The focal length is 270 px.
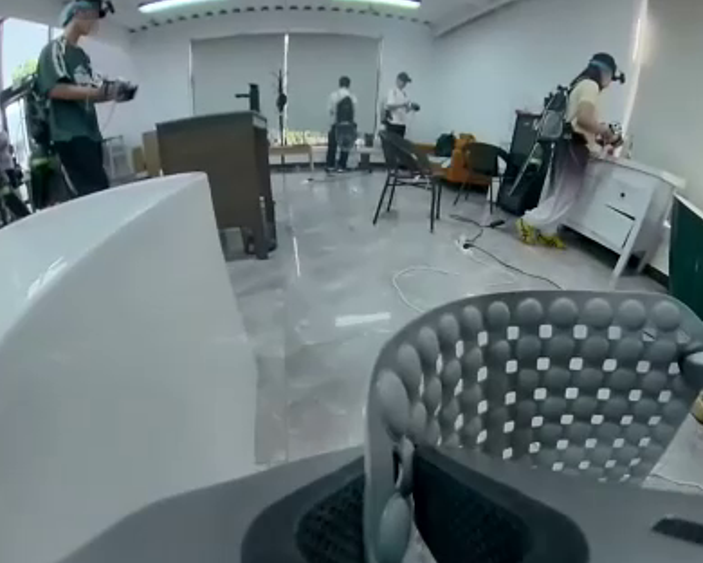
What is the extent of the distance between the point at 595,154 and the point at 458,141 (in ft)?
7.929

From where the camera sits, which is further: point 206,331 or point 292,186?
point 292,186

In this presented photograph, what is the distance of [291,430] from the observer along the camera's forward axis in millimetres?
655

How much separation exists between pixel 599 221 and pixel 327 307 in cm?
203.0

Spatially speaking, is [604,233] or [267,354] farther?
[604,233]

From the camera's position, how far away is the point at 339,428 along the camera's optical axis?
65.4 centimetres

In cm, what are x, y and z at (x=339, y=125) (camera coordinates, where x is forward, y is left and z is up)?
(418.0, 24.9, 250.7)

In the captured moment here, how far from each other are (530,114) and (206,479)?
329.6cm

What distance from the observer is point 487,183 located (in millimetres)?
3288

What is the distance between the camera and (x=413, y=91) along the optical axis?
457.6 centimetres

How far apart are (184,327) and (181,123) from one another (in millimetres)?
1204

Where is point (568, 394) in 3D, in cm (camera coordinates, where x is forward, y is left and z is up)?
(14.2, -14.9, -7.7)

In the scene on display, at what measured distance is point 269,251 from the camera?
5.364 feet

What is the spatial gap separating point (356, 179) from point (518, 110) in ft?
7.415

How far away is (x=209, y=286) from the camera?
21.78 inches

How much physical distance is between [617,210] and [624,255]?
1.085 feet

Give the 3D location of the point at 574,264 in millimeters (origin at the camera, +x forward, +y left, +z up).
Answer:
(1519, -1534, 158)

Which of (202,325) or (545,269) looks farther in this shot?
(545,269)

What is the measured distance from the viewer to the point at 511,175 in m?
2.529

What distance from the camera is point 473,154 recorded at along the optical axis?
237.8cm

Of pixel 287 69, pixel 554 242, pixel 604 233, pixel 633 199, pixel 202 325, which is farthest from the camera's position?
pixel 287 69

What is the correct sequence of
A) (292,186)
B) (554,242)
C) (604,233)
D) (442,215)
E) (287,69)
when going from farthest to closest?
(287,69) → (292,186) → (442,215) → (554,242) → (604,233)

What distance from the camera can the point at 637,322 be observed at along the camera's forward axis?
4.54 inches
